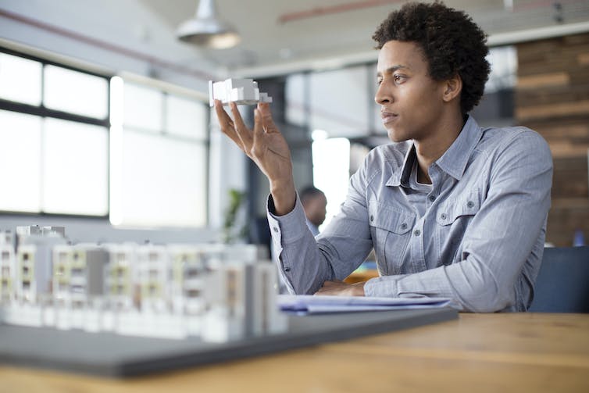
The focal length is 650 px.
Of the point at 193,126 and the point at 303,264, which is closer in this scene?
the point at 303,264

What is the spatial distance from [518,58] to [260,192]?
3843 millimetres

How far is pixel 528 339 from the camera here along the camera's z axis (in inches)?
27.8

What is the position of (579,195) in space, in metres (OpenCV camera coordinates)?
(2.92, -0.01, 6.70)

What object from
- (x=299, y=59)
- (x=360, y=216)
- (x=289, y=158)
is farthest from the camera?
(x=299, y=59)

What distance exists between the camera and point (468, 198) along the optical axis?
144cm

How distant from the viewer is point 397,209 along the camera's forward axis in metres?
1.61

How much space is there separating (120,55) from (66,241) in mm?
7133

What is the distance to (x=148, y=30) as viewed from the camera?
25.1ft

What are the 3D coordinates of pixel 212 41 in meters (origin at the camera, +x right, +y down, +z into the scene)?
(-0.61, -1.15, 4.88)

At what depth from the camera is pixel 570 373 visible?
513mm

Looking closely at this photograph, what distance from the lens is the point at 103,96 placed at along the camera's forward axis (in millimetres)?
7461

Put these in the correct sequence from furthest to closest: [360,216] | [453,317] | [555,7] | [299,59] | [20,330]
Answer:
1. [299,59]
2. [555,7]
3. [360,216]
4. [453,317]
5. [20,330]

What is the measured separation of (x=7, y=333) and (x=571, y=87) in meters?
7.11

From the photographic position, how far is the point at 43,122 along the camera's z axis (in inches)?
264

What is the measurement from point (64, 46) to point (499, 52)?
470 cm

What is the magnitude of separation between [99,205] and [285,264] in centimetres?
626

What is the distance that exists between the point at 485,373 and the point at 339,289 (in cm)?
83

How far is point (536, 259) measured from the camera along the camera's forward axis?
4.80 ft

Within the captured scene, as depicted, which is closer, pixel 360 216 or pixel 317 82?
pixel 360 216

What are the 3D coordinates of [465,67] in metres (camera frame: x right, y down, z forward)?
(0.45, -0.34, 1.73)

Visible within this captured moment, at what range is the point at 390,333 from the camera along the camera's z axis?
756 millimetres

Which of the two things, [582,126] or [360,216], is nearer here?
[360,216]
